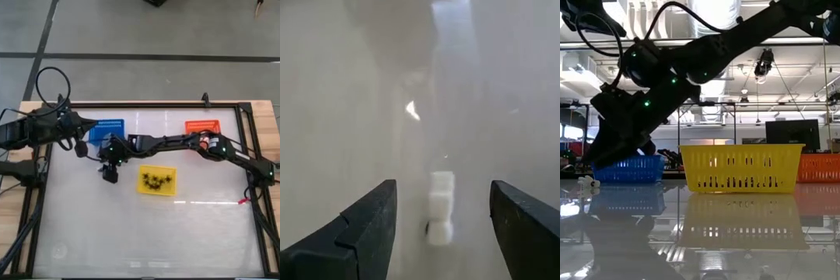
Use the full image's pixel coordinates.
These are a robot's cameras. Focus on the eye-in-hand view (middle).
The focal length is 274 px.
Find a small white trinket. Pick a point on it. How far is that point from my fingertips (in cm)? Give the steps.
Where the fingertips would meet: pixel (450, 195), depth: about 10.9 cm
Small white trinket: pixel (441, 206), depth: about 14.5 cm
Forward = object depth - fingertip depth = 14.5 - 10.9 = 3.6 cm
Right of the fingertips: about -0.2 cm
Down from the fingertips: about 1.2 cm
Distance = sqrt(forward^2 + right^2 + down^2) = sqrt(3.6^2 + (-0.2)^2 + 1.2^2) = 3.8 cm
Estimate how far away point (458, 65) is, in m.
0.184
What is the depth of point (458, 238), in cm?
13.7
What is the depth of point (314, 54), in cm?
21.2
